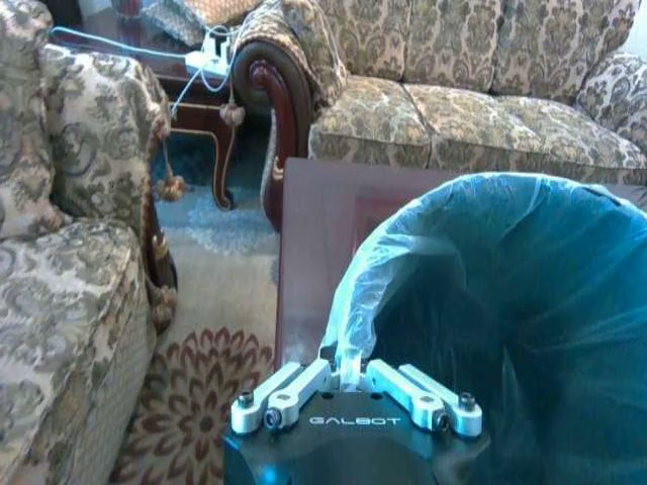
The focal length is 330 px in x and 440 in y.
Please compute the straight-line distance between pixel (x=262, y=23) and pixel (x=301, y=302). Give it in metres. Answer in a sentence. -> The straight-line distance between pixel (x=262, y=23) and pixel (x=301, y=302) is 0.998m.
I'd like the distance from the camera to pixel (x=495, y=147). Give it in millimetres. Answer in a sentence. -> The distance between the lens and pixel (x=495, y=147) is 1387mm.
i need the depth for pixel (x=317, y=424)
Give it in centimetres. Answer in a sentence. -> Seen from the camera, pixel (x=317, y=424) lies at a depth of 12.5cm.
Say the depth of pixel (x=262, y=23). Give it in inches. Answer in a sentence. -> Pixel (x=262, y=23) lies at roughly 50.0in from the camera.
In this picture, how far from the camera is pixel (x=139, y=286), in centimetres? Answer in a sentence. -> The distance from the camera to pixel (x=139, y=286) is 80.0cm.
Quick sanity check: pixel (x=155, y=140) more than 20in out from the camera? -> yes
